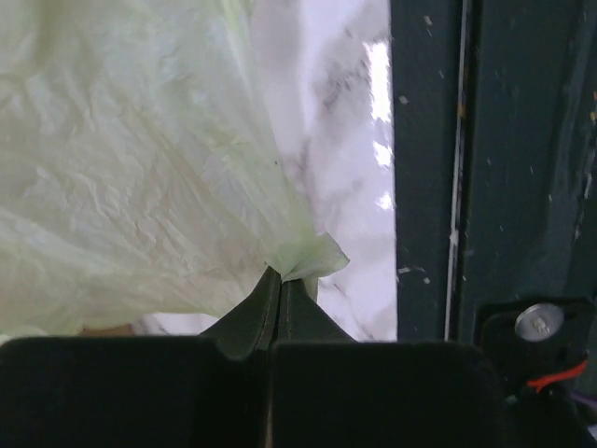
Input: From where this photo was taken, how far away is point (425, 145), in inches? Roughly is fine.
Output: It's roughly 7 in from the lens.
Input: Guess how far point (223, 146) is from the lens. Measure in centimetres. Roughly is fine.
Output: Somewhere near 17 cm.
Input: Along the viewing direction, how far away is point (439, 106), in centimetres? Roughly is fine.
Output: Close to 17 cm.
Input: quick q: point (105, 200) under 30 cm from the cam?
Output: Yes
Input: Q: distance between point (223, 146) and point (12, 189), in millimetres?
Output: Somewhere around 107 mm.
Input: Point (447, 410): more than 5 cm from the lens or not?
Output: No
